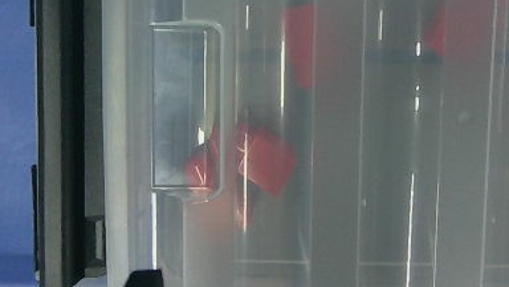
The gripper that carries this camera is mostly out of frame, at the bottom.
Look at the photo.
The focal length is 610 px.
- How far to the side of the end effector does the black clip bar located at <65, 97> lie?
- Left: 12.0 cm
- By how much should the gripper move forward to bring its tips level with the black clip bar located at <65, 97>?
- Around 12.2 cm
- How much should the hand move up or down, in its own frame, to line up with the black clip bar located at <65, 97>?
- Up: 2.6 cm
